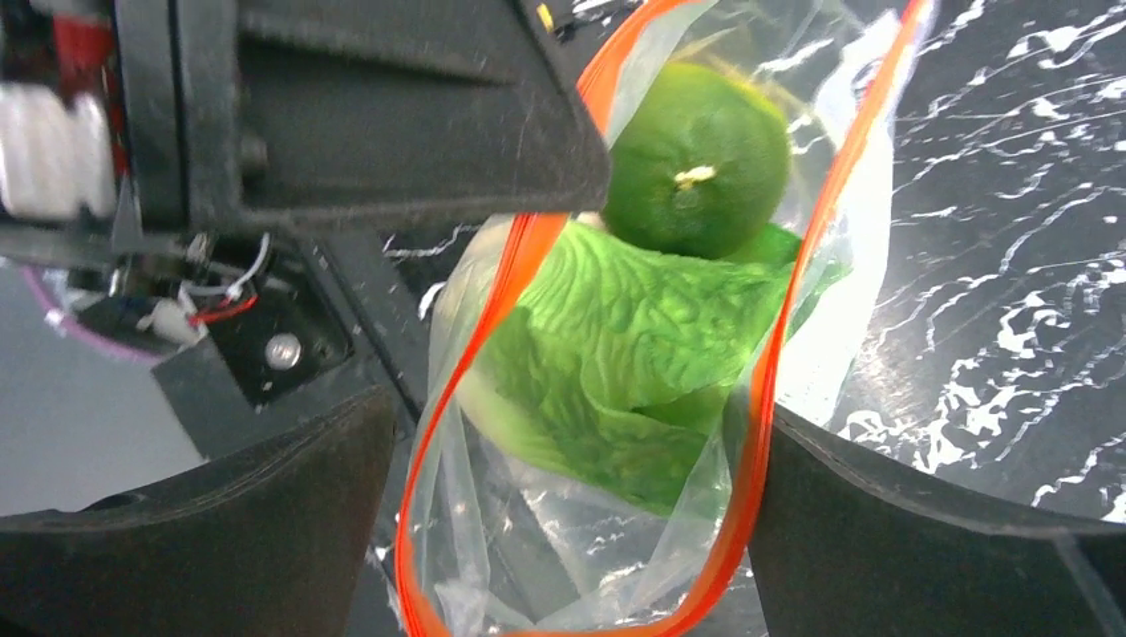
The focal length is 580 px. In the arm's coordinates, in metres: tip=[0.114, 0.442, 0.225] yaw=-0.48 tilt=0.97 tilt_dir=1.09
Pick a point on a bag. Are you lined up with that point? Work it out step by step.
Bag: at (588, 474)
Spot straight below the gripper: (556, 396)
Error right in the image: about 0.009 m
Error up in the image: about -0.022 m
Image right, in the arm's axes = (cos(yaw), sin(yaw)) = (cos(-0.48), sin(-0.48)) = (0.887, -0.462)
Image up, in the arm's axes = (-sin(yaw), cos(yaw)) = (0.462, 0.887)
Move = error right * image right + error up * image up = 0.009 * (0.887, -0.462) + (-0.022) * (0.462, 0.887) = (-0.002, -0.024) m
New position = tip + move = (0.114, 0.442) + (-0.002, -0.024) = (0.112, 0.418) m
Distance to move = sqrt((-0.002)^2 + (-0.024)^2) = 0.024 m
Lined up (within 0.02 m)? 0.024 >= 0.02, so no
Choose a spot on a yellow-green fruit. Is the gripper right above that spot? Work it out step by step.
Yellow-green fruit: at (701, 146)
Spot straight below the gripper: (556, 396)
Error right in the image: about 0.050 m
Error up in the image: about 0.082 m
Image right, in the arm's axes = (cos(yaw), sin(yaw)) = (cos(-0.48), sin(-0.48)) = (0.887, -0.462)
Image up, in the arm's axes = (-sin(yaw), cos(yaw)) = (0.462, 0.887)
Move = error right * image right + error up * image up = 0.050 * (0.887, -0.462) + 0.082 * (0.462, 0.887) = (0.082, 0.050) m
New position = tip + move = (0.114, 0.442) + (0.082, 0.050) = (0.196, 0.492) m
Distance to move = sqrt(0.082^2 + 0.050^2) = 0.096 m
Lined up (within 0.02 m)? 0.096 >= 0.02, so no
